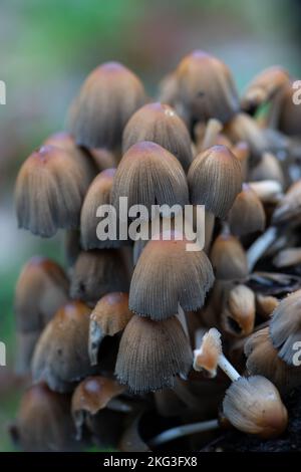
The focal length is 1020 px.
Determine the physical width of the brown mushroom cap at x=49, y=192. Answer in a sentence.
A grasp on the brown mushroom cap at x=49, y=192 requires a jaw opening of about 21 mm.
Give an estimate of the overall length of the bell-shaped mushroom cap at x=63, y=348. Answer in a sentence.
Tip to tip, the bell-shaped mushroom cap at x=63, y=348 measures about 28 mm.
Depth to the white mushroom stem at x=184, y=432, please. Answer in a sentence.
The white mushroom stem at x=184, y=432 has a depth from the camera of 313 mm.
